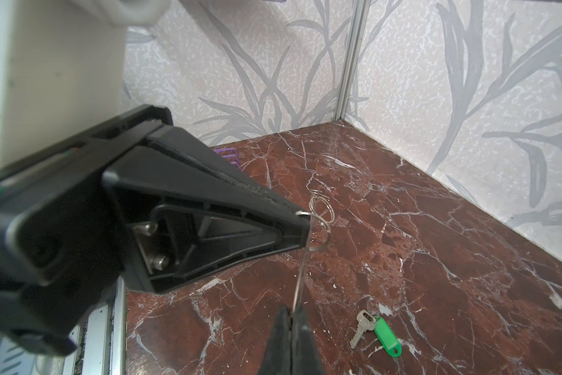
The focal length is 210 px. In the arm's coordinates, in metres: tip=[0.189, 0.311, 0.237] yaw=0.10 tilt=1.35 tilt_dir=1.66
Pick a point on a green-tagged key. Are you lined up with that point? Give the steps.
Green-tagged key: at (381, 329)
Going straight down, the gripper lands: below the picture
Gap right in the picture: about 0.145 m
Gap up in the picture: about 0.076 m
Picture right, in the arm's axes = (cos(yaw), sin(yaw)) = (cos(0.10), sin(0.10)) = (0.995, 0.100)
Picture up, in the arm's axes = (-sin(yaw), cos(yaw)) = (-0.100, 0.995)
Move = gap right * picture right + gap up * picture up = 0.145 * (0.995, 0.100) + 0.076 * (-0.100, 0.995) = (0.137, 0.090) m
Target = tip + move = (0.189, 0.311) + (0.137, 0.090) = (0.326, 0.401) m
Distance to move = sqrt(0.137^2 + 0.090^2) = 0.164 m
Lined up (within 0.02 m)? 0.164 >= 0.02, so no
